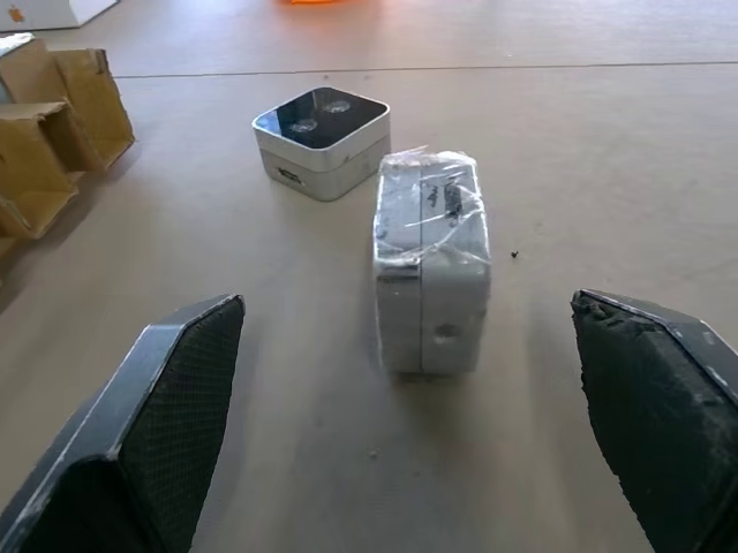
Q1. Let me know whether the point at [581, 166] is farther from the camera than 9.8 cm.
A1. yep

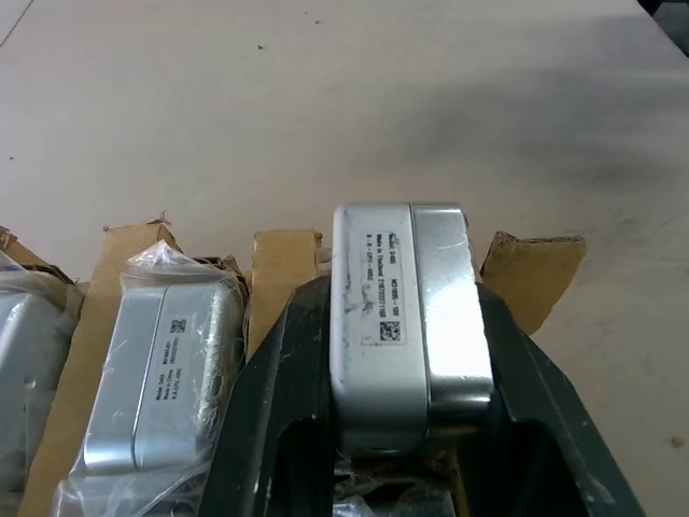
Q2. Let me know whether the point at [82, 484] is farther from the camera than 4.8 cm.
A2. yep

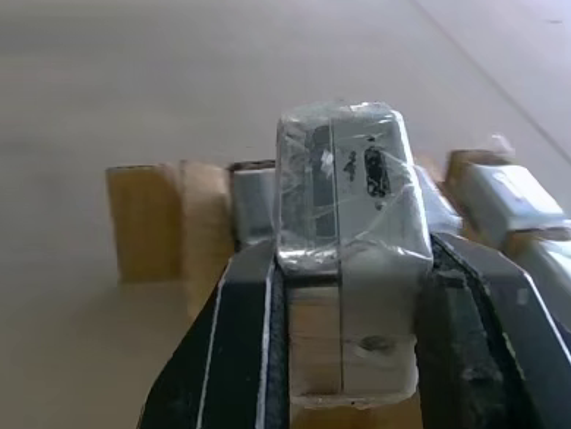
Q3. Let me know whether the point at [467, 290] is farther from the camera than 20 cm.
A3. nope

